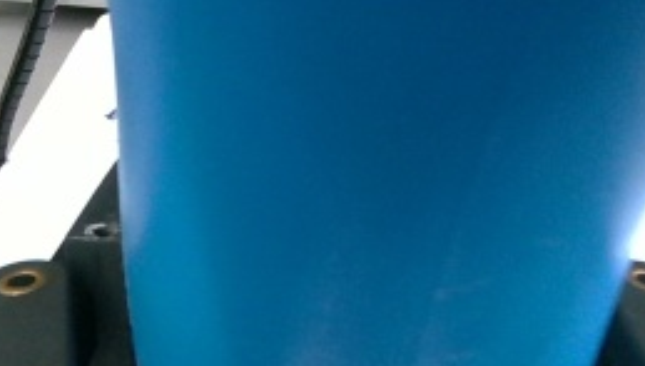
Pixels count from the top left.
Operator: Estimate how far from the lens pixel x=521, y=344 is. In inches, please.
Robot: 2.4 in
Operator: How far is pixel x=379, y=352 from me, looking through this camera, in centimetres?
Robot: 5.7 cm
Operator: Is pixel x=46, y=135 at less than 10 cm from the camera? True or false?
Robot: false
